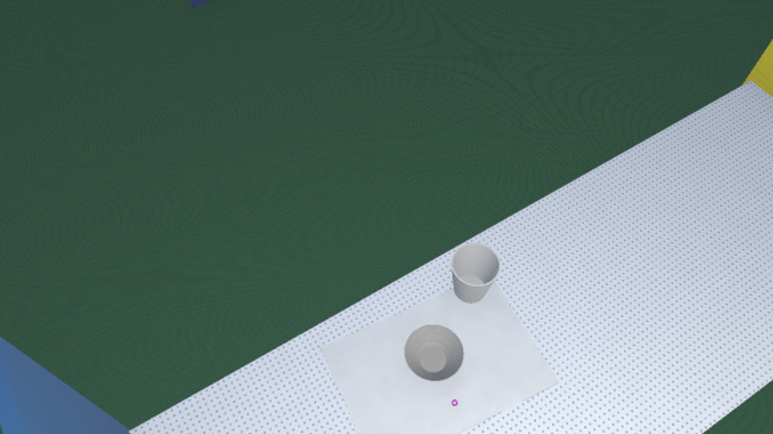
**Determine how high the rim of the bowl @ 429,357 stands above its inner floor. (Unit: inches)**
1.4

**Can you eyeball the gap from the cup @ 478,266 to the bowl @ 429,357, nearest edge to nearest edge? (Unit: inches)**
2.9

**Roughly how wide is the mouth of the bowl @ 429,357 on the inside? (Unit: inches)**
4.0

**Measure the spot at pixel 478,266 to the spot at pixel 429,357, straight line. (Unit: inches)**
7.7

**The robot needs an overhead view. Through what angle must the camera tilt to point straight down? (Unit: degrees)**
33

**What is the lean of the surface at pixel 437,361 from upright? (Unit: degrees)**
89

